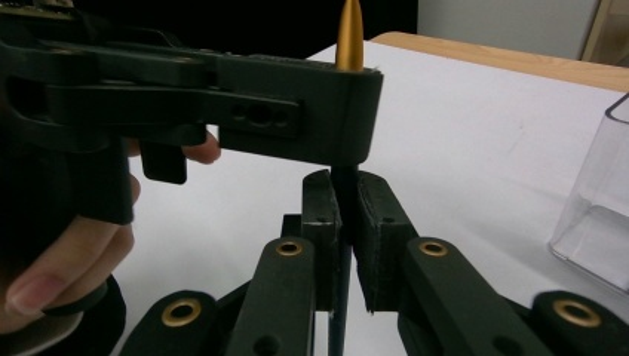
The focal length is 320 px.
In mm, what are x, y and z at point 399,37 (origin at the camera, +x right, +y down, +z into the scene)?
(156, -253, 582)

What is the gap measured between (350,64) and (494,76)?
379mm

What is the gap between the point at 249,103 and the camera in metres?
0.061

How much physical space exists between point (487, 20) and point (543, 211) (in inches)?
54.68

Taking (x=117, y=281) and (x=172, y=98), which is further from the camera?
(x=117, y=281)

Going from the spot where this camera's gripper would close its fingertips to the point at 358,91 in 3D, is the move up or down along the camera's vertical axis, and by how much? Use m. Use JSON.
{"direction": "up", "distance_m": 0.023}

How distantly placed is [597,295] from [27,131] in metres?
0.266

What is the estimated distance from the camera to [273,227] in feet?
0.893

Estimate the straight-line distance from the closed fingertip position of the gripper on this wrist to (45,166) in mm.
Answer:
110

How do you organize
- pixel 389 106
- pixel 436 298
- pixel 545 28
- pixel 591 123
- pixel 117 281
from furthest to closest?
pixel 545 28, pixel 389 106, pixel 591 123, pixel 117 281, pixel 436 298

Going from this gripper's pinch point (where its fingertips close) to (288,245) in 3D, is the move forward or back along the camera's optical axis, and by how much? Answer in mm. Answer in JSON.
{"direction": "back", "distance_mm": 44}

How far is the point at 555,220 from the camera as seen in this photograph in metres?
0.221

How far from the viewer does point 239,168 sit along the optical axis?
1.144 feet

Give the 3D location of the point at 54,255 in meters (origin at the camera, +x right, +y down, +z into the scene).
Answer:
(-0.102, 0.031, 0.126)

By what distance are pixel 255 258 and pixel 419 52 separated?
0.386 m

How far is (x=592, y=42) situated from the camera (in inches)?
44.32

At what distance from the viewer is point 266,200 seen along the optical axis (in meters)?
0.300

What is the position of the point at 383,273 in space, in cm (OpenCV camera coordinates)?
(1.7, 2.3, 7.7)

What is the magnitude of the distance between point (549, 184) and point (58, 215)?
0.306 meters

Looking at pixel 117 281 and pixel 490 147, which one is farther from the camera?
pixel 490 147

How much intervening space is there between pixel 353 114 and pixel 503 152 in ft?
0.888

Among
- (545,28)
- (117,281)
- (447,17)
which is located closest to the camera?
(117,281)

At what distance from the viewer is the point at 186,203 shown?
32.0 cm

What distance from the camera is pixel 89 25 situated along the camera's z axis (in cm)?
11.6

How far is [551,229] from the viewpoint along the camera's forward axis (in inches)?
8.53

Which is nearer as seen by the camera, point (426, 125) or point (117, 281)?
point (117, 281)

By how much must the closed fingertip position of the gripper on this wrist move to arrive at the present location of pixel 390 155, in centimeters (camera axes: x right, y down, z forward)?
(6.5, -2.8, 19.8)
